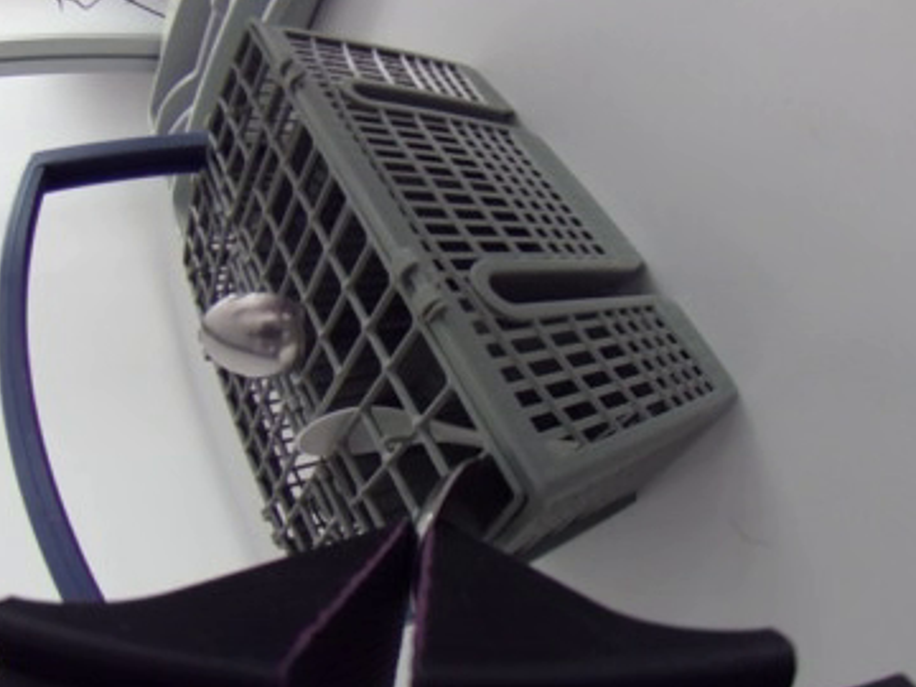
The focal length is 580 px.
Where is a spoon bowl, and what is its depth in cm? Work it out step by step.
Position in the image: (245, 332)
Edge pixels: (251, 293), (251, 377)
Apparent size = 377 - 293 = 84 px
True size ≈ 2.6 cm
Depth = focal length · true size / apparent size = 580 · 2.6 / 84 = 18.0 cm
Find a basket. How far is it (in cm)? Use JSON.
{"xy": [499, 270], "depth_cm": 15.8}
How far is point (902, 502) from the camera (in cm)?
14.7
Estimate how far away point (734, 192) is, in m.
0.181
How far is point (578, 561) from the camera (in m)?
0.266
